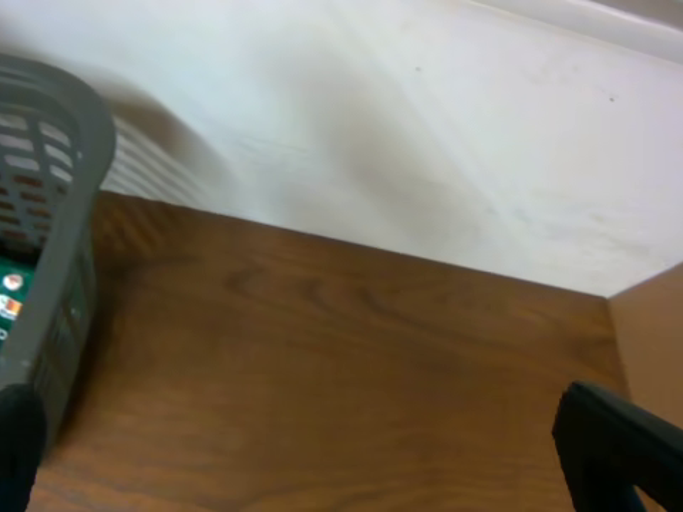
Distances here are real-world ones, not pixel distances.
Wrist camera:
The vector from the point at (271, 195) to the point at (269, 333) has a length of 0.168 m.
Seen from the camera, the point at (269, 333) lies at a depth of 0.549 m.
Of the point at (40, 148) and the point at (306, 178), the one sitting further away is the point at (306, 178).
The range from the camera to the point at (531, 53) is 0.383 m.
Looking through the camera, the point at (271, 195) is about 0.564 m away.
